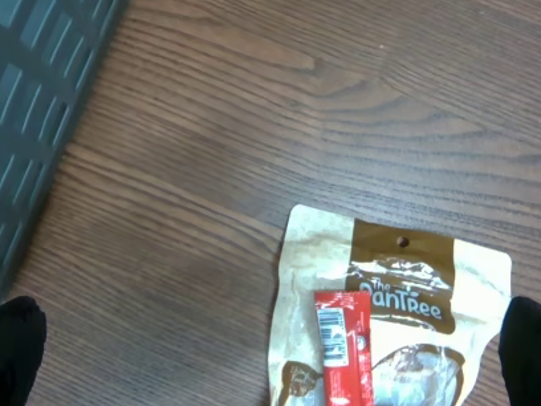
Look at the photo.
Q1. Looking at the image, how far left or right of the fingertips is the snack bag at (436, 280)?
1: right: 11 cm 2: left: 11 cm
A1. 1: right: 11 cm

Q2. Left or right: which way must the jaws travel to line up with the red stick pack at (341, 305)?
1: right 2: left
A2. 1: right

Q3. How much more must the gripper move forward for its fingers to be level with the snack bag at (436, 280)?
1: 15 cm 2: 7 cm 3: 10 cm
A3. 1: 15 cm

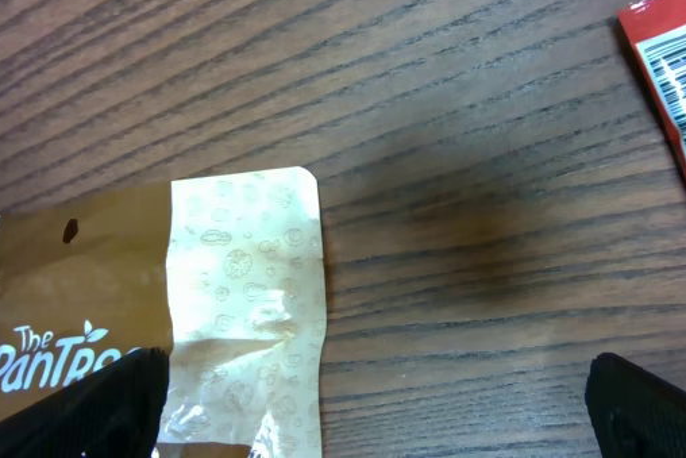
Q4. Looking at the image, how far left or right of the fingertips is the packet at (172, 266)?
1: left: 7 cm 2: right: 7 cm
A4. 1: left: 7 cm

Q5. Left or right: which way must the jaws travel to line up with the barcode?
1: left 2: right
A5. 2: right

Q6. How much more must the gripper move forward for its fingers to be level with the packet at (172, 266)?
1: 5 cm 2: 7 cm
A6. 1: 5 cm

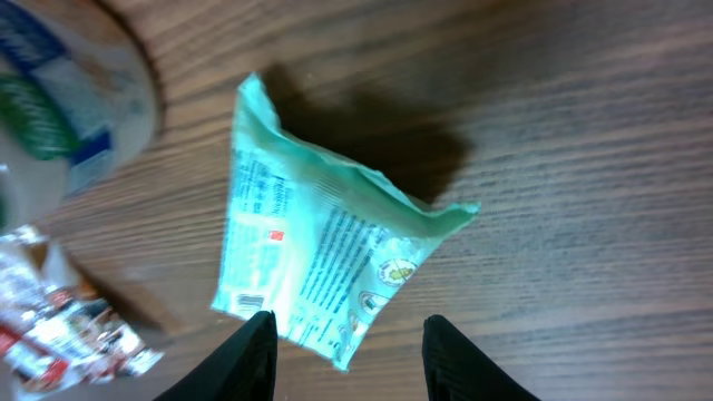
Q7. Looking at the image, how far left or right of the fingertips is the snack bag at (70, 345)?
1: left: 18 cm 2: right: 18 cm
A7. 1: left: 18 cm

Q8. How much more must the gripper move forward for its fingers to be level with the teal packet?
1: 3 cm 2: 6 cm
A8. 1: 3 cm

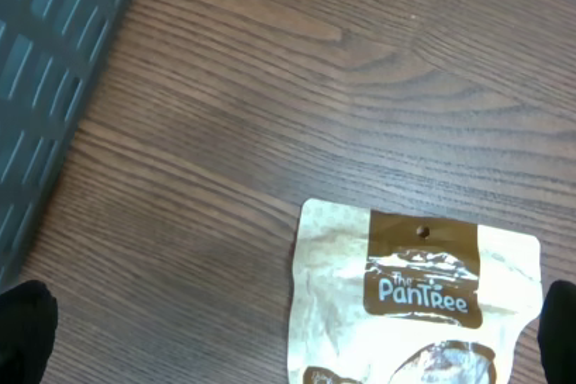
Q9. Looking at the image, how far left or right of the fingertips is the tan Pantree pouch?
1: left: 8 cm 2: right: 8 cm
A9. 2: right: 8 cm

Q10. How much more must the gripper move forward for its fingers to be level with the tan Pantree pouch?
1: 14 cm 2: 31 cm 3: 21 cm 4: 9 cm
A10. 1: 14 cm

